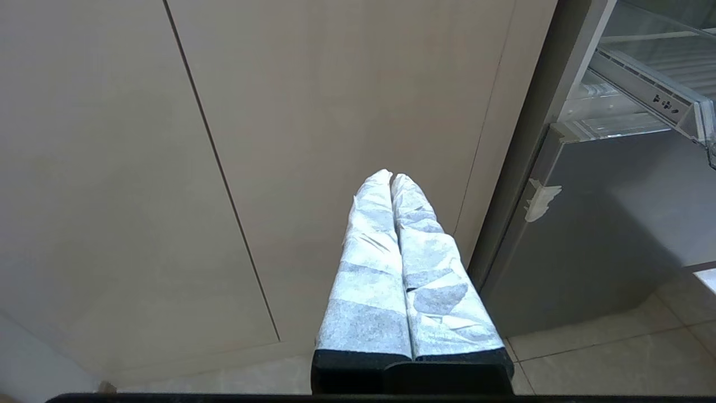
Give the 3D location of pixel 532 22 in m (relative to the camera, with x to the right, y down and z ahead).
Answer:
(0.253, -0.256, 0.522)

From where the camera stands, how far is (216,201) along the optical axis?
0.636 m

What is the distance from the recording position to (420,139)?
0.630 m

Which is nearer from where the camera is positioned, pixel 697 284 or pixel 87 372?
pixel 87 372

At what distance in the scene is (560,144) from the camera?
1.949ft

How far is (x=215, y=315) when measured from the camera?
88.5cm

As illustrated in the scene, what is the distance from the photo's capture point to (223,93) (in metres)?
0.504

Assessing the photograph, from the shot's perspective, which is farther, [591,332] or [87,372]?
[591,332]

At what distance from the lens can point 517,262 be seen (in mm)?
818

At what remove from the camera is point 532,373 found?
1078 millimetres

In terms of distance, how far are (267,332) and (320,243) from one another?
15.04 inches

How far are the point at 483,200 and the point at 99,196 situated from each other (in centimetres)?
70.2

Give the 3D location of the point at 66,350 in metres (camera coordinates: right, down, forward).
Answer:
(-0.686, 0.355, 0.877)

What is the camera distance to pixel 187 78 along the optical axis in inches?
18.93

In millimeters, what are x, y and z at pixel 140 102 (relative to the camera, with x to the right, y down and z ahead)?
(-284, -133, 490)

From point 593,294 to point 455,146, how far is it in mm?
722

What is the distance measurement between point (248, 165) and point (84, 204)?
265 mm

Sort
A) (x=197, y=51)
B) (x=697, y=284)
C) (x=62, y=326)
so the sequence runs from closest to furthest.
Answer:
1. (x=197, y=51)
2. (x=62, y=326)
3. (x=697, y=284)

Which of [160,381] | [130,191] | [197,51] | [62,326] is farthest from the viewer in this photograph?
[160,381]

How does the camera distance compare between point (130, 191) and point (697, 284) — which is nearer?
point (130, 191)

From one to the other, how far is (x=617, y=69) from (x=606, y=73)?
1.9 cm

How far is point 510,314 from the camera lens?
101.8 cm
